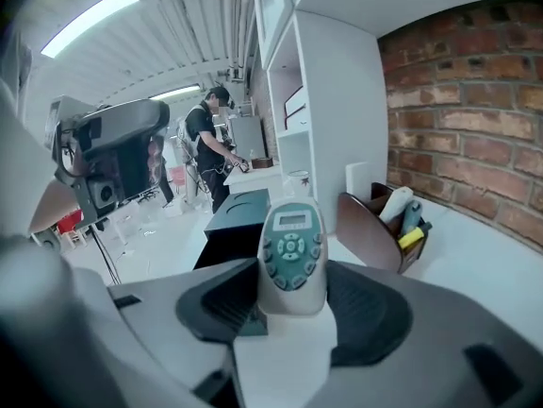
> From this photo, how wide is the remote seen at (292, 253)?
Approx. 5.2 cm.
> how far is the organizer seen at (361, 231) from the remote seen at (292, 253) in real life
Approx. 18.8 cm.
> If I'm looking through this camera, how far away is the organizer seen at (361, 231)?
Approx. 23.7 cm.
